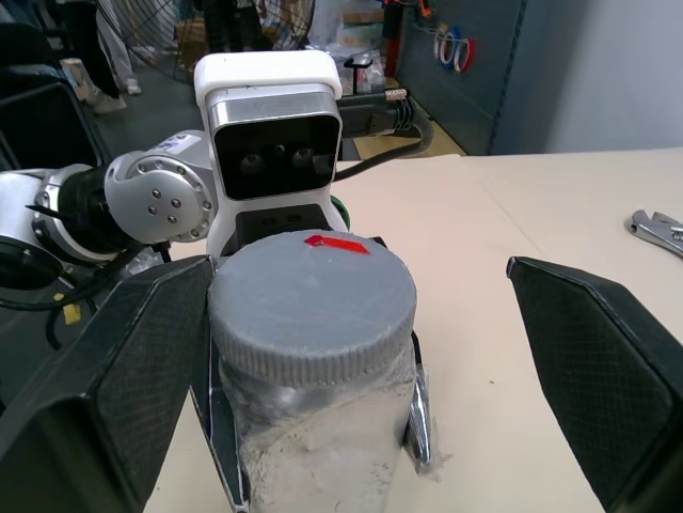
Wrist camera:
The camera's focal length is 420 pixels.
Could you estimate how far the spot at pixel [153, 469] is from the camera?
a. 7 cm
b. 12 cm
a

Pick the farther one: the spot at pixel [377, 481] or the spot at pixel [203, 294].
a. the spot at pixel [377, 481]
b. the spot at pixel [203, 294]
a

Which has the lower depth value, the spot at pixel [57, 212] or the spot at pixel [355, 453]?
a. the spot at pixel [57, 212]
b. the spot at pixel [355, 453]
b

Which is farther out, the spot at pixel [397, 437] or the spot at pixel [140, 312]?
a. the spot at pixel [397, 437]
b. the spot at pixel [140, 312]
a

